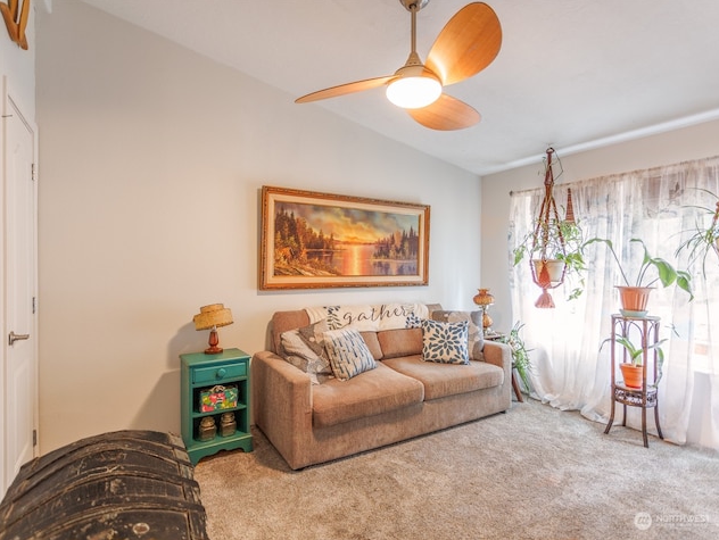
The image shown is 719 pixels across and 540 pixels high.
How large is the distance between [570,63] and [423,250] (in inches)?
85.1

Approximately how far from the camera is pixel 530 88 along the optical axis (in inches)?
102

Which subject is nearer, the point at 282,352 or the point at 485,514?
the point at 485,514

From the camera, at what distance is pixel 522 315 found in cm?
402

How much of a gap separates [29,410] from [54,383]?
0.26 metres

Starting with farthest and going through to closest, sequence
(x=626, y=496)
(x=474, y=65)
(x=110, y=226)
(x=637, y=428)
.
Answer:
(x=637, y=428)
(x=110, y=226)
(x=626, y=496)
(x=474, y=65)

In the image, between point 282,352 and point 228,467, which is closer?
point 228,467

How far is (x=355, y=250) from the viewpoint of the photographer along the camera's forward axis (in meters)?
3.63

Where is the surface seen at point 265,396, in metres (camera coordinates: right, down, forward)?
(-0.72, 0.97, 2.87)

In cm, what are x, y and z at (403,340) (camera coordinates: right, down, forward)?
(42, 68, 359)

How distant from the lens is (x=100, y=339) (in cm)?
258

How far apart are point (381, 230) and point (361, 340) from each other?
121 centimetres

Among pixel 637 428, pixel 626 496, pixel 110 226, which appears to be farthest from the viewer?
pixel 637 428

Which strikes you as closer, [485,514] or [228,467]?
[485,514]

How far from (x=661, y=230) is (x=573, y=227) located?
629 millimetres

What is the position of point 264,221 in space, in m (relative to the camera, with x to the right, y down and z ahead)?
(-0.79, -0.41, 3.11)

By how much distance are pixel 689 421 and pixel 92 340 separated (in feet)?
14.5

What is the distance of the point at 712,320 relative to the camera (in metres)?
2.73

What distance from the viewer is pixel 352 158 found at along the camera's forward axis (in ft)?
11.9

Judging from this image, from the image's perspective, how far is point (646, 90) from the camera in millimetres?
2446

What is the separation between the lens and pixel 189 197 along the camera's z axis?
2863mm

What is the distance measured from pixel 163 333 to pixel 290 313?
3.18 ft

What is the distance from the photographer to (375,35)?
91.4 inches
